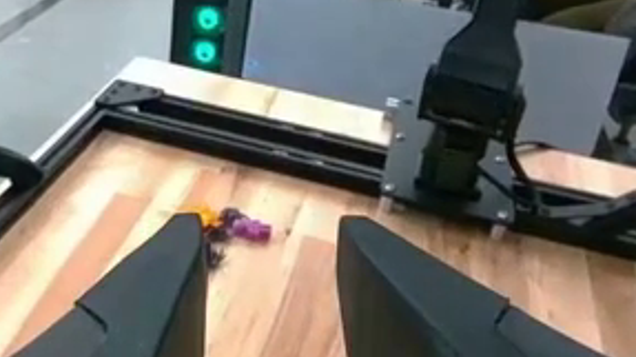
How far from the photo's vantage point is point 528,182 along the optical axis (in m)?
0.753

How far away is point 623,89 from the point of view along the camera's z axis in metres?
1.798

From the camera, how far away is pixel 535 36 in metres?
1.624

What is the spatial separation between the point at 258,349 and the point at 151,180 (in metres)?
0.231

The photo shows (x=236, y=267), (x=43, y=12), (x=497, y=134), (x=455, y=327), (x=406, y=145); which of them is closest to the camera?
(x=455, y=327)

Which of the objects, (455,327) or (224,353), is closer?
(455,327)

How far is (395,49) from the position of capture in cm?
163.8

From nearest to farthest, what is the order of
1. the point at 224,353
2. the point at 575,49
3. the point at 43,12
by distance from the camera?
the point at 224,353 → the point at 575,49 → the point at 43,12

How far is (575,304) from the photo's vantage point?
660mm

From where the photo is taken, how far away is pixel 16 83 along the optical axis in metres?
2.552

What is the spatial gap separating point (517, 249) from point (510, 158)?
9.1 centimetres

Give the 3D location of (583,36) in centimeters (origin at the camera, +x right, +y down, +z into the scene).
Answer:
(56.2, -30.7, 161.0)

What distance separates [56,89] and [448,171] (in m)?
2.156

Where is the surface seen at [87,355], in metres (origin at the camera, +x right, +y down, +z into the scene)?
(-0.021, 0.016, 0.063)

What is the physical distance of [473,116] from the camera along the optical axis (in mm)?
678

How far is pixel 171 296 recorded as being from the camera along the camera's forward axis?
2.98 inches

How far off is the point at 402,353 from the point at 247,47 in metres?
1.682

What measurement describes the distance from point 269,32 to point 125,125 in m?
0.979

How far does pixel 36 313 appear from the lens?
532 millimetres

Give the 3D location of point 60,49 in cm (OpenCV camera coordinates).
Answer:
(-106.5, -53.1, 283.3)

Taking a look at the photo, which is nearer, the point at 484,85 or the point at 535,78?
the point at 484,85

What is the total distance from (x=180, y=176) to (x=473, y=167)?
28.6 cm

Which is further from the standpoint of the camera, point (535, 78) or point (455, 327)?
point (535, 78)
